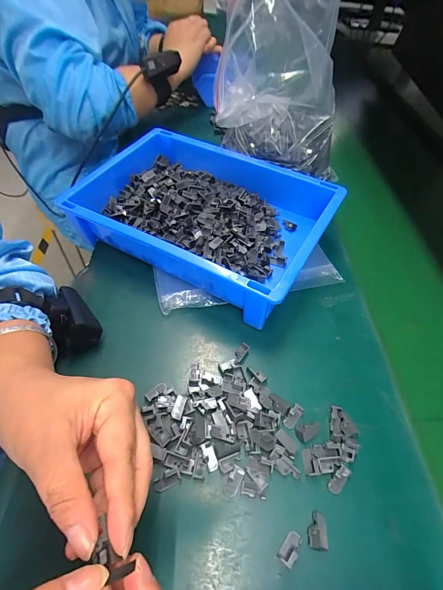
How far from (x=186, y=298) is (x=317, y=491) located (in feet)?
0.739

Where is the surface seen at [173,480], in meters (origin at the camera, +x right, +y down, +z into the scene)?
(-0.039, 0.152, 0.242)

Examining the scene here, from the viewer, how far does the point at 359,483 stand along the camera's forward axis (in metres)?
0.248

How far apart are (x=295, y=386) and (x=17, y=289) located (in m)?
0.279

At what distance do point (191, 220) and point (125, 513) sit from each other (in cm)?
29.9

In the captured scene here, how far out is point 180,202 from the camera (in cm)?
39.0

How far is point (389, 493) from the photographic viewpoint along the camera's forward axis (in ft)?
0.805

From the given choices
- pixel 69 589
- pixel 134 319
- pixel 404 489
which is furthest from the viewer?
pixel 134 319

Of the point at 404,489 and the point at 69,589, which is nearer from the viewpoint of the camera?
the point at 69,589

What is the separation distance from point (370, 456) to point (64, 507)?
0.787ft

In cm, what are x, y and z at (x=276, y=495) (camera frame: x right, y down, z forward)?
(4.5, 16.2, 24.0)

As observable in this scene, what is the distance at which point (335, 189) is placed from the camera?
37.3cm

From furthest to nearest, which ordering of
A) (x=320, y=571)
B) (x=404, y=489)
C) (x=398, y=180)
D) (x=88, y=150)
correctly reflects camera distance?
(x=398, y=180)
(x=88, y=150)
(x=404, y=489)
(x=320, y=571)

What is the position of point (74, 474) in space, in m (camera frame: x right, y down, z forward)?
(-0.075, 0.092, 0.152)

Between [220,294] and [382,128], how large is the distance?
963mm

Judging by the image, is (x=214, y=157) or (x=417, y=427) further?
(x=214, y=157)

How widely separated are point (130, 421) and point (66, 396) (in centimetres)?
4.0

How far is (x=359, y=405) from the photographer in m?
0.287

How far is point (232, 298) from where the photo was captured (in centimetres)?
32.8

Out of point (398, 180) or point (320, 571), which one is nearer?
point (320, 571)

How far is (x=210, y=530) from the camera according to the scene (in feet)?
0.748

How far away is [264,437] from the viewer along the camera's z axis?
0.844 ft

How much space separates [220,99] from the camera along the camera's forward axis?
0.408 m
